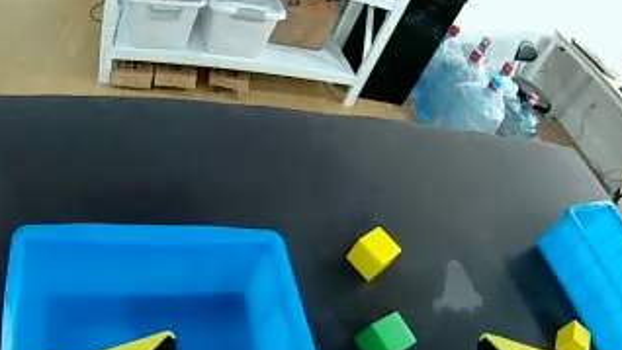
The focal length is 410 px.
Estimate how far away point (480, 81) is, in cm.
178.4
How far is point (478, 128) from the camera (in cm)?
175.3
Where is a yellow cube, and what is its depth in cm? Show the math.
Location: (372, 253)
Edge pixels: (355, 271), (390, 236)
Size in the image = √((390 − 355)² + (271 − 236)²) = 49 px
Real size ≈ 4.3 cm
Depth = focal length × real size ÷ size in the image = 410 × 4.3 ÷ 49 = 36.0 cm
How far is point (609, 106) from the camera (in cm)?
267.5
